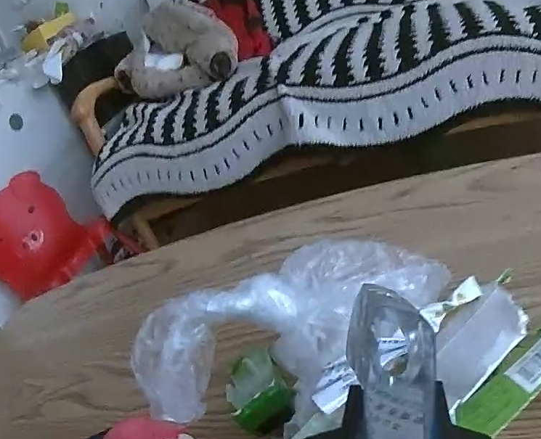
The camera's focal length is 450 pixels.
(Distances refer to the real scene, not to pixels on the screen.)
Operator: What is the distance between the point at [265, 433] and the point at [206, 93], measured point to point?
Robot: Roughly 0.924 meters in a straight line.
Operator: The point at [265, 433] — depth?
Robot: The depth is 0.225 meters.
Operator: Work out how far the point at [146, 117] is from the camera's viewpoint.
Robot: That's 1.118 meters.
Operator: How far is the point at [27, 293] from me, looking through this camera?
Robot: About 1.225 meters.
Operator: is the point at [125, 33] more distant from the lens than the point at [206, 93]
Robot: yes
